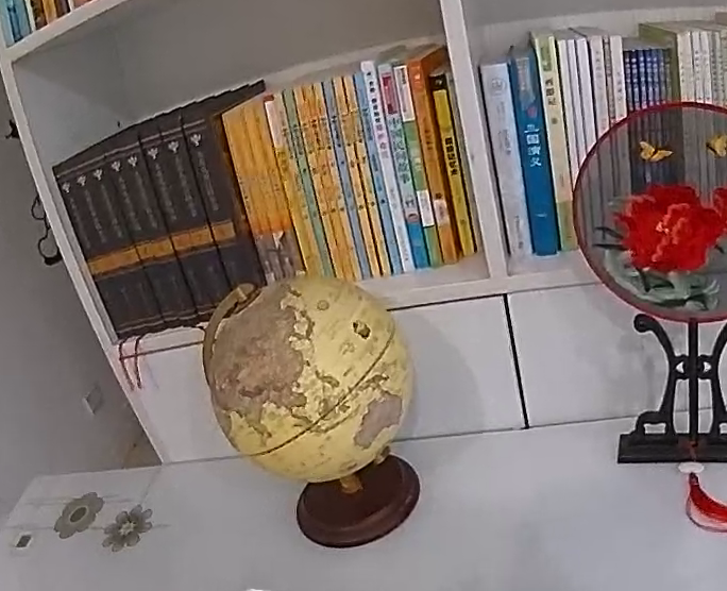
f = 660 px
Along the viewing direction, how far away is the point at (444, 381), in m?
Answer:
Approximately 0.721 metres.
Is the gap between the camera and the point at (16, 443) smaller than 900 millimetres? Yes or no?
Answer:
No.
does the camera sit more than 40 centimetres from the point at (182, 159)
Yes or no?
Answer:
Yes.
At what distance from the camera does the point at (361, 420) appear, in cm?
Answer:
Approximately 55.1 centimetres.
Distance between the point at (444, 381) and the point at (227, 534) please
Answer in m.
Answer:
Approximately 0.305 metres.
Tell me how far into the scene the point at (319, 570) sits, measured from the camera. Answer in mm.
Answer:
Approximately 619 millimetres.
